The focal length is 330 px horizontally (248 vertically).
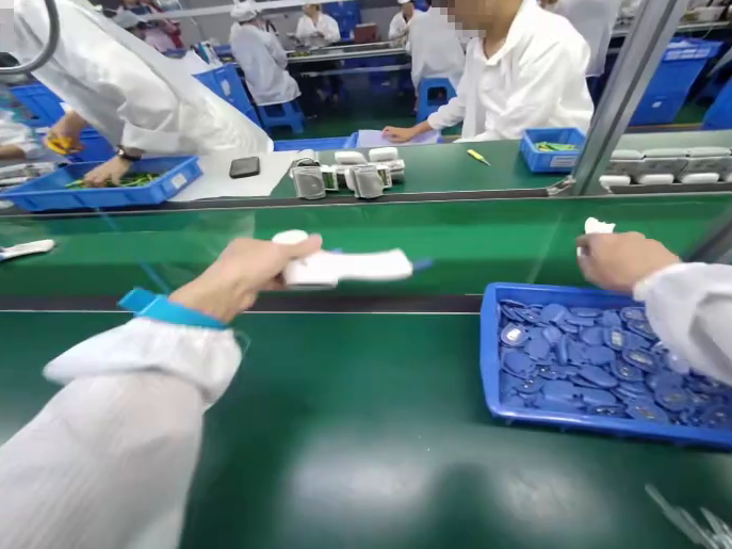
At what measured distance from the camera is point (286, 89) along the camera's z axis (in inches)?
121.03

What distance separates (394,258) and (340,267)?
0.207ft

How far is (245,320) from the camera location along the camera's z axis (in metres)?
0.462

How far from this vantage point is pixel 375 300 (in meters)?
0.632

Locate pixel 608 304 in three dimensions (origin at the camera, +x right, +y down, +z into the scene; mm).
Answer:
(271, 44, 351)

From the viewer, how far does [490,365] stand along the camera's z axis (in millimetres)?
307

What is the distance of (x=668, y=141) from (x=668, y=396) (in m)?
1.420

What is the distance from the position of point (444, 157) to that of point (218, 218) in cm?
104.2

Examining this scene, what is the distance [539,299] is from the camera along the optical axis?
0.371 m

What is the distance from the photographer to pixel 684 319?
0.210 metres

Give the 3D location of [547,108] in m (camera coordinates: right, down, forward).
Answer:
(0.515, -0.627, 0.859)

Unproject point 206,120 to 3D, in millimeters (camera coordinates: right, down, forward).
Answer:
(-464, -604, 985)

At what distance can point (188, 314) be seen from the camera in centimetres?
26.3

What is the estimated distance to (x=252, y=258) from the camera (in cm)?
30.2

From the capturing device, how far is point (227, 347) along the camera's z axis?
274mm
